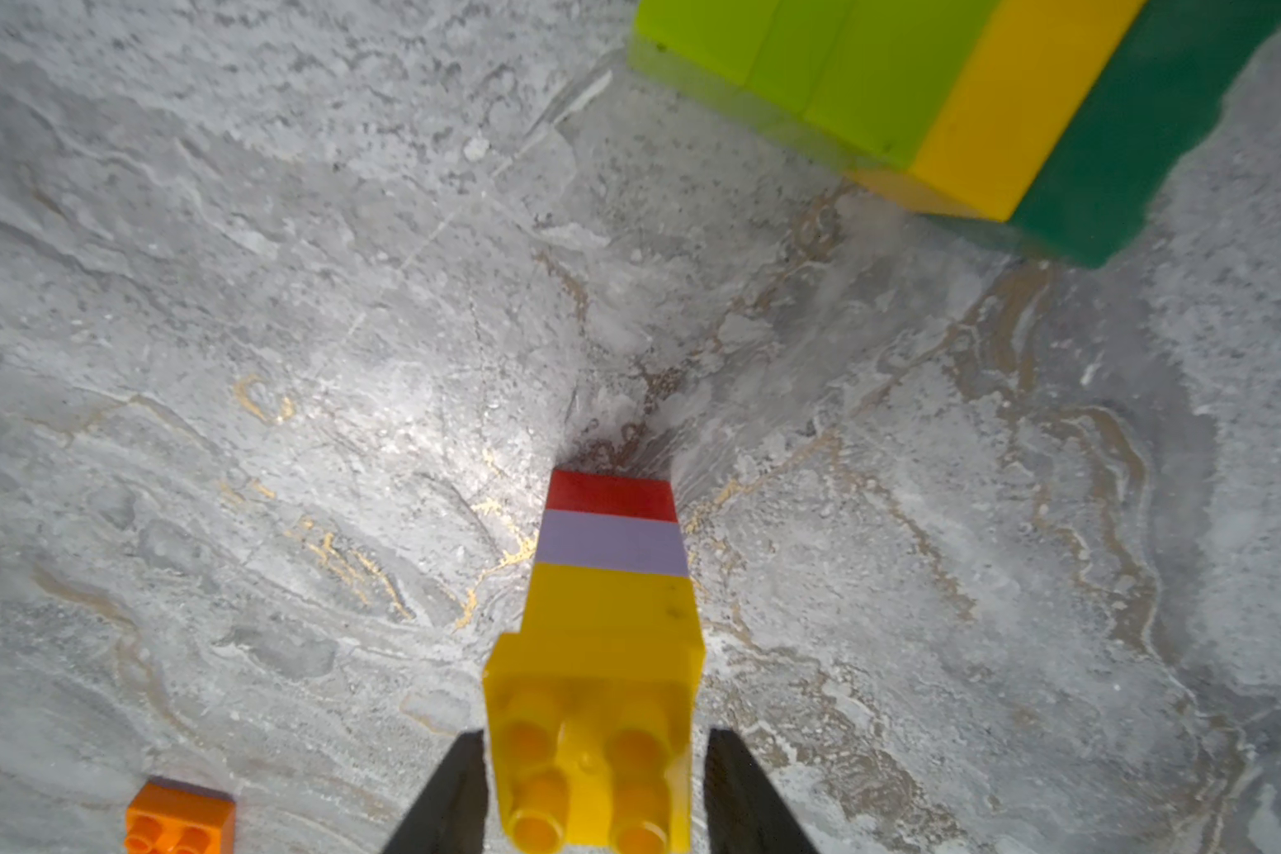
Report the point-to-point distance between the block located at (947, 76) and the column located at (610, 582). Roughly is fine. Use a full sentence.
In the real scene, the block and the column are separated by 4 inches, point to point.
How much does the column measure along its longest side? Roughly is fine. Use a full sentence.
At its longest, the column measures roughly 3 inches.
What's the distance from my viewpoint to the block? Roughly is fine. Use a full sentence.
The block appears at a camera distance of 3 inches.
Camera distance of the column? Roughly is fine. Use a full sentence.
The photo places the column at a depth of 4 inches.
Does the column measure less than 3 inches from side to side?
yes
